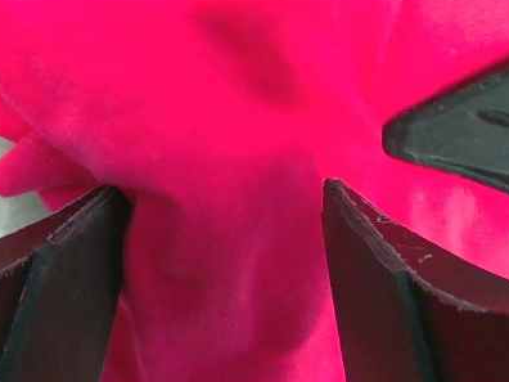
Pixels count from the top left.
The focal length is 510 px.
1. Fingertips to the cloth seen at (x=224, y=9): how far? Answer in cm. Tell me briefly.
The cloth seen at (x=224, y=9) sits 5.1 centimeters from the gripper's fingertips.
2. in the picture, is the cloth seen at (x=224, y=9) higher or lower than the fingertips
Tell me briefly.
The cloth seen at (x=224, y=9) is higher in the picture.
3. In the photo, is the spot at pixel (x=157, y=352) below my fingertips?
Yes.
